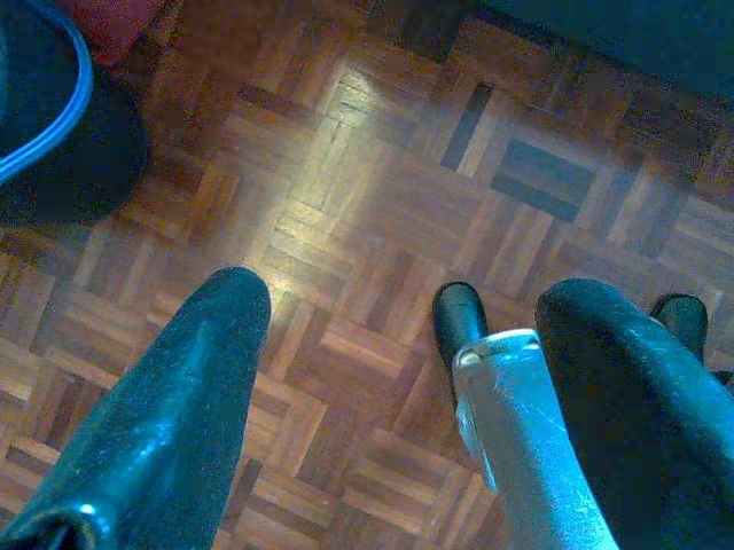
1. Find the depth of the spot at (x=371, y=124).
Looks like 63.9 centimetres.
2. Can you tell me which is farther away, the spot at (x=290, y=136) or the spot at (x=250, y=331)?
It's the spot at (x=290, y=136).
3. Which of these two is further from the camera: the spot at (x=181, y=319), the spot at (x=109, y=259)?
I'd go with the spot at (x=109, y=259).
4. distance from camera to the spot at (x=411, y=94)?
That's 63.4 centimetres.
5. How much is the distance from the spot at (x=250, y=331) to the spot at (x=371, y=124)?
It's about 59.6 centimetres.
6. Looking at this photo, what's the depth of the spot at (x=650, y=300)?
63.2 centimetres, roughly.
